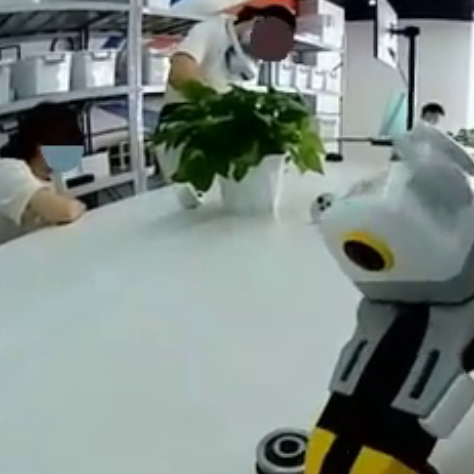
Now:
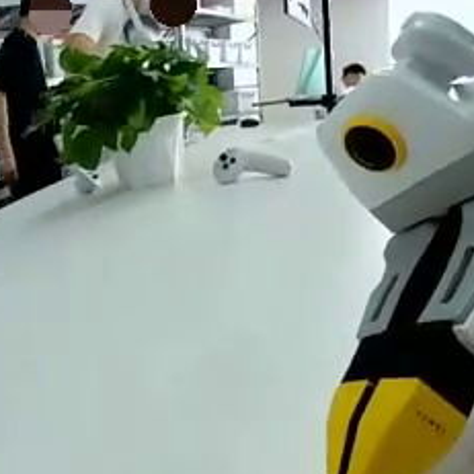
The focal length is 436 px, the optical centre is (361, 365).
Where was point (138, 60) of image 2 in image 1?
[252, 101]
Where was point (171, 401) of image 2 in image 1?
[300, 385]
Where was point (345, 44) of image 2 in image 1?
[427, 83]
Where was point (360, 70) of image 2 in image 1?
[437, 110]
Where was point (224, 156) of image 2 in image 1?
[321, 199]
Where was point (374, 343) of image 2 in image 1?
moved
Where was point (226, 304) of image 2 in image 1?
[334, 328]
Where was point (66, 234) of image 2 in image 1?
[183, 246]
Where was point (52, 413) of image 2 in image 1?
[209, 382]
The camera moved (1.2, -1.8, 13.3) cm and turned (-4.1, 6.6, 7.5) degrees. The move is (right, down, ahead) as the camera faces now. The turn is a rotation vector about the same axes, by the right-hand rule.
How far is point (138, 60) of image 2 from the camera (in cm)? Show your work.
Same point in image 1: (252, 101)
Lens distortion: too large to triangulate
Estimated depth ≈ 53.0 cm
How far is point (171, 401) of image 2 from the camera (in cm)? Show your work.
Same point in image 1: (300, 385)
Lens distortion: too large to triangulate
Estimated depth ≈ 21.6 cm
